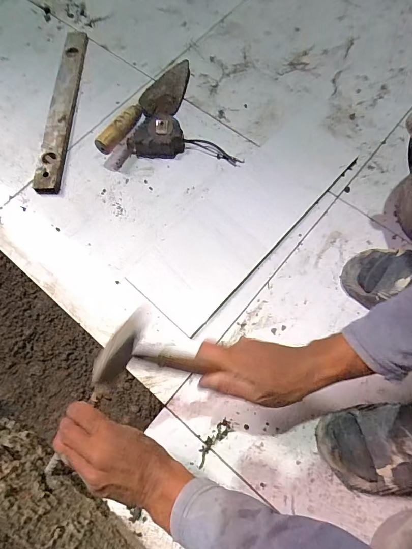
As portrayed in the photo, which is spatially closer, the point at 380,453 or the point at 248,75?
the point at 380,453

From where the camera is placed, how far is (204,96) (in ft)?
2.563

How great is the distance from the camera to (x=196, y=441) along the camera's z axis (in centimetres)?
52.4

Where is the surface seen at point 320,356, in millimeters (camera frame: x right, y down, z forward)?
(131, 94, 389)

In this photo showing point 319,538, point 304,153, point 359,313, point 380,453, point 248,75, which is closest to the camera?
point 319,538

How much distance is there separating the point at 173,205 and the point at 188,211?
0.110 feet

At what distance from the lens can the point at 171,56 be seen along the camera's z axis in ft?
2.819

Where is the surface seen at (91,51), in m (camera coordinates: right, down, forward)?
(-0.288, -0.564, 0.854)

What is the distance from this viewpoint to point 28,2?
93.6 centimetres

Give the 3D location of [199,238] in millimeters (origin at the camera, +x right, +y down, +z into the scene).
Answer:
(-12, -68, 645)

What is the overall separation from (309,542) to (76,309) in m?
0.479

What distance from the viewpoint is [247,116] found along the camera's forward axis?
746 mm

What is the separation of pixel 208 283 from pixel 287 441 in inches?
11.19

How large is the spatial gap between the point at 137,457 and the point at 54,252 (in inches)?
16.72

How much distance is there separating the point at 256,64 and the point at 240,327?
634 mm

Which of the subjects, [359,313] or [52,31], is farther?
[52,31]

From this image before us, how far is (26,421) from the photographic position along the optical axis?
0.538m

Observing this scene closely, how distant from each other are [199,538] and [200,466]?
18.5 cm

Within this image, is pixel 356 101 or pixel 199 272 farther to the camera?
pixel 356 101

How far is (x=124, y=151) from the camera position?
0.723m

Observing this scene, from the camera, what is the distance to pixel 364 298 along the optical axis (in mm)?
563

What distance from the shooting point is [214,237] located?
0.644m

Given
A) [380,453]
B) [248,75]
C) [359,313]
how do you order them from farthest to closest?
1. [248,75]
2. [359,313]
3. [380,453]
